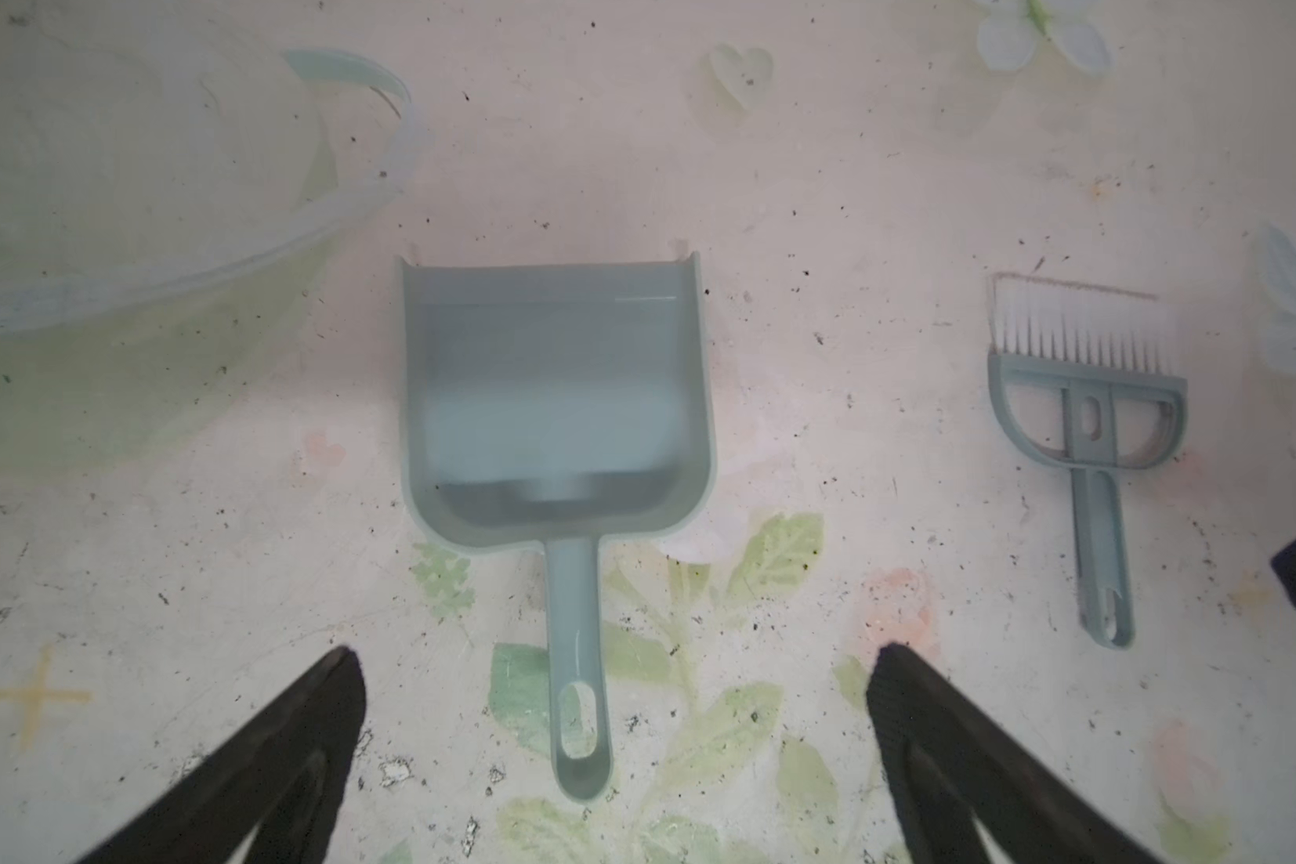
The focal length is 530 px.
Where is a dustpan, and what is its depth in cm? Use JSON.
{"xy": [559, 428], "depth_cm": 22.7}
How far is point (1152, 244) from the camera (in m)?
0.291
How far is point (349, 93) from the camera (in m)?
0.234
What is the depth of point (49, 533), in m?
0.193
